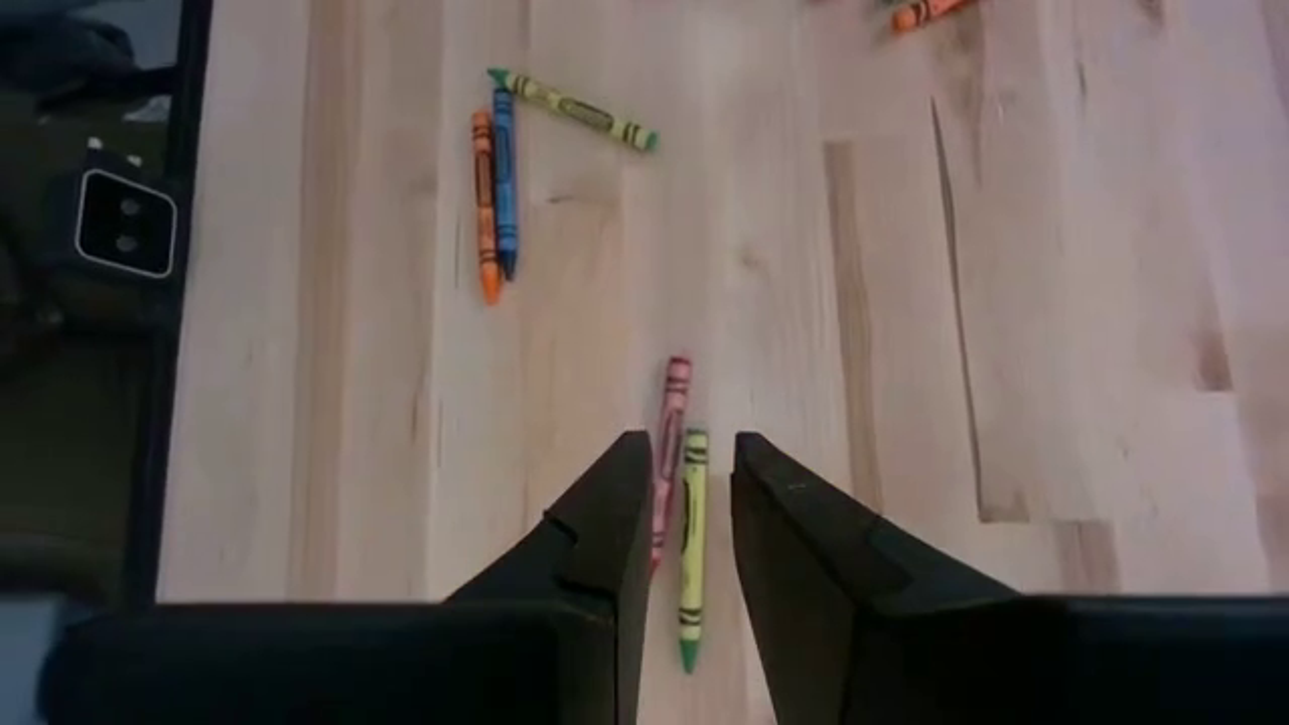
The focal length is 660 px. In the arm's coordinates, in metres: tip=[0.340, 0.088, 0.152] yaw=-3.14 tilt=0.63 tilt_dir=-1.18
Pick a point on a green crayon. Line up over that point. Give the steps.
Green crayon: pixel (689, 544)
Going straight down, the gripper lands at: (775, 490)
Error right in the image ≈ -0.033 m
Error up in the image ≈ -0.021 m
Image right, in the arm's axes = (cos(yaw), sin(yaw)) = (cos(-3.14), sin(-3.14)) = (-1.000, -0.002)
Image up, in the arm's axes = (-sin(yaw), cos(yaw)) = (0.002, -1.000)
Move = error right × image right + error up × image up = -0.033 × (-1.000, -0.002) + (-0.021) × (0.002, -1.000) = (0.033, 0.021) m
Goal = tip + move = (0.340, 0.088) + (0.033, 0.021) = (0.373, 0.109) m
Length of the move = √(0.033² + 0.021²) = 0.039 m
Lined up to begin with (within 0.02 m)? 0.039 ≥ 0.02, so no
